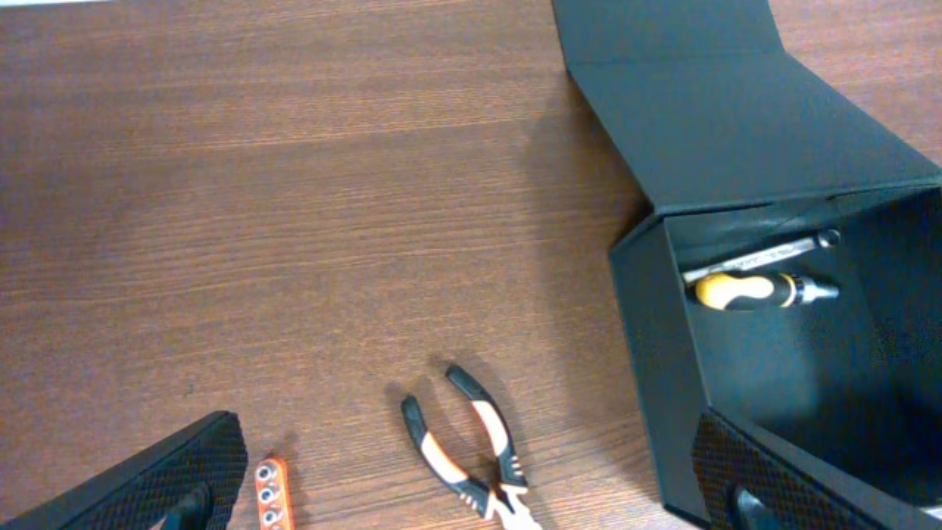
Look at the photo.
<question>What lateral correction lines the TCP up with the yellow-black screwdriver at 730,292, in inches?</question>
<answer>7.1 right</answer>
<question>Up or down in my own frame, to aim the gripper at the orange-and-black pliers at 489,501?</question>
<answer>down</answer>
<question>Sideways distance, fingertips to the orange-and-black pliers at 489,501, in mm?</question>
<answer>11 right</answer>
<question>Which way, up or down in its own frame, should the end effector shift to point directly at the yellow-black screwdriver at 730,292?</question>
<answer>down</answer>
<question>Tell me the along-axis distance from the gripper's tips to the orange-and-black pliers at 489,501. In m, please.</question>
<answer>0.131</answer>
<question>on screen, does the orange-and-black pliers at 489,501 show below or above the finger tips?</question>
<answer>below</answer>
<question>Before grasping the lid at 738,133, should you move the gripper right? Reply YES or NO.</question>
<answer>YES</answer>
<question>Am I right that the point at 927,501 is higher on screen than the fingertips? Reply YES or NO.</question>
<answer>NO</answer>
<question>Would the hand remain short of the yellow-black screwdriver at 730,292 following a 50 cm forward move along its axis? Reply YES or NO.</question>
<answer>NO</answer>
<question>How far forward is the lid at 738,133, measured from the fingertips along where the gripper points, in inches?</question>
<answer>11.0</answer>
